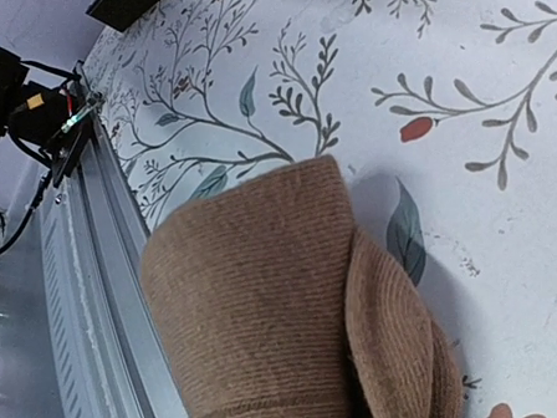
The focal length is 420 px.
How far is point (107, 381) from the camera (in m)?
0.194
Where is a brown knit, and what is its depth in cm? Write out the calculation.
Location: (265, 283)
Endpoints: (187, 409), (425, 308)
Apparent span = √((425 − 187)² + (409 − 308)²) = 259 px
Physical span ≈ 5.2 cm
Depth = focal length × physical span ÷ apparent span = 420 × 5.2 ÷ 259 = 8.4 cm
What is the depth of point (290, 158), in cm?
14.5
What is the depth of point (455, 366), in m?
0.086
